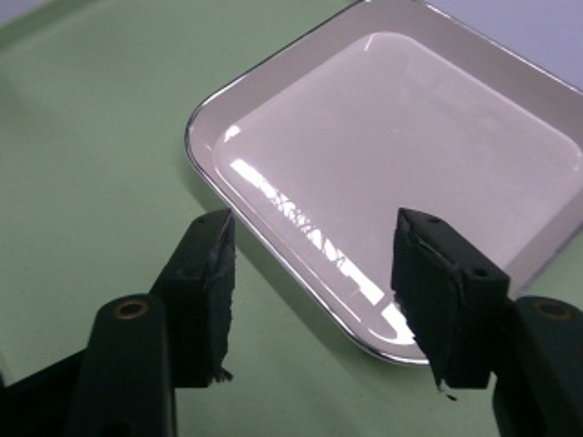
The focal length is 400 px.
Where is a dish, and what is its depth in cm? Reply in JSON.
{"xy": [405, 182], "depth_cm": 17.8}
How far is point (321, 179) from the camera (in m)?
0.183
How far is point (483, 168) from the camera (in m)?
0.179
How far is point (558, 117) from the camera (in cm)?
18.3
